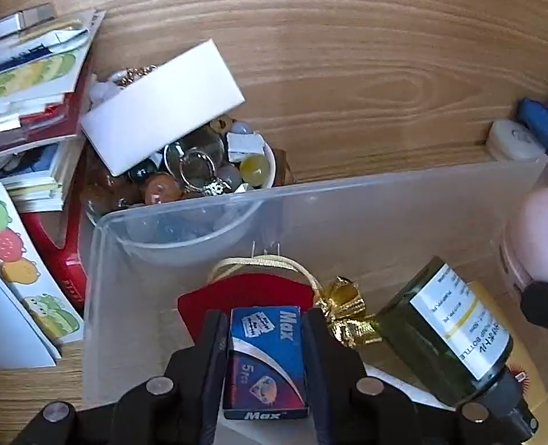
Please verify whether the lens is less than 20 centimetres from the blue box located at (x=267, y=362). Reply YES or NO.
YES
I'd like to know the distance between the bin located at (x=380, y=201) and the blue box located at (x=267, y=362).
I get 0.092 metres.
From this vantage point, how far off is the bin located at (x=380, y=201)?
About 0.158 metres.
